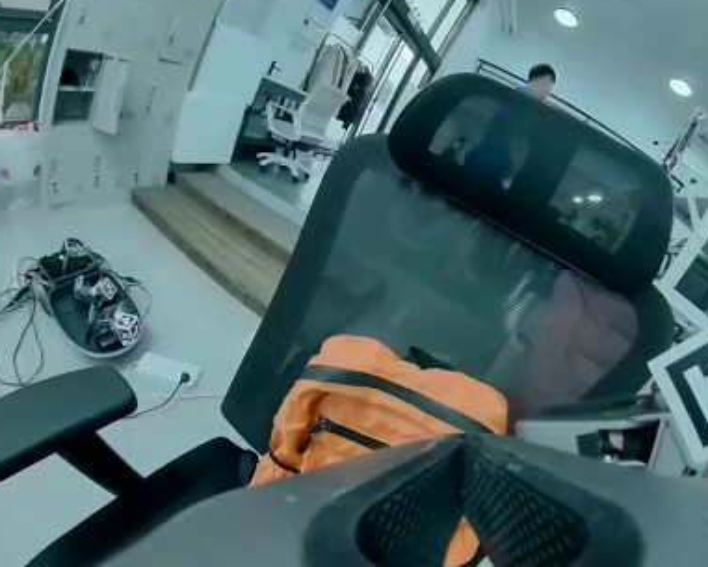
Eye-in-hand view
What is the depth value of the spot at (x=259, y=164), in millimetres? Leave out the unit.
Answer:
2691
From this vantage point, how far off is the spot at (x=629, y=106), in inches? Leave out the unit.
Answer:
125.2
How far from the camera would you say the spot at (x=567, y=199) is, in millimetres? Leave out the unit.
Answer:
250
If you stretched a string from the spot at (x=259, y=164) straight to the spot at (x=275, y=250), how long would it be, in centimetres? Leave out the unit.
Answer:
134.0
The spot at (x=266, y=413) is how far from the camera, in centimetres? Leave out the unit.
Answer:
42.3
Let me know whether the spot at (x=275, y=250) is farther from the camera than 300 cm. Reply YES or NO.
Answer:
NO
